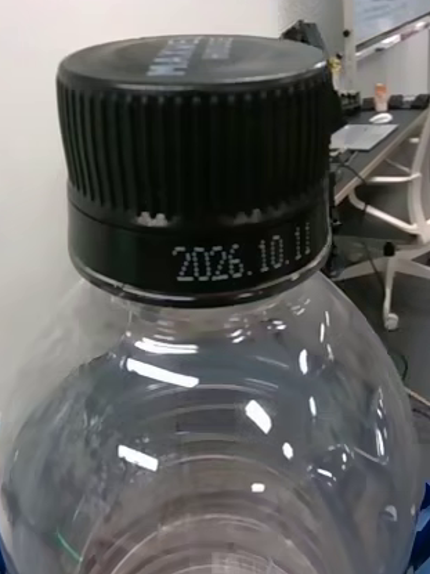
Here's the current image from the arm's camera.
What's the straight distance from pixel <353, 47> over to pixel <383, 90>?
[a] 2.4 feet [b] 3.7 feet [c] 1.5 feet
c
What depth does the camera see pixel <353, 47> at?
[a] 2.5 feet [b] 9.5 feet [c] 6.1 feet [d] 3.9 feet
b
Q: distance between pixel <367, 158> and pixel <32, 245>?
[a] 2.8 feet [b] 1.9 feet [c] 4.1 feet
c
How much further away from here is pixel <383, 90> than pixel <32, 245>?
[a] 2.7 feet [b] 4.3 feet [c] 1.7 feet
a
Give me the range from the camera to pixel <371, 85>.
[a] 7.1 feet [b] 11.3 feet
b
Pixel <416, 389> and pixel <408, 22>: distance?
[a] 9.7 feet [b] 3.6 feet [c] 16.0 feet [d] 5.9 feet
a
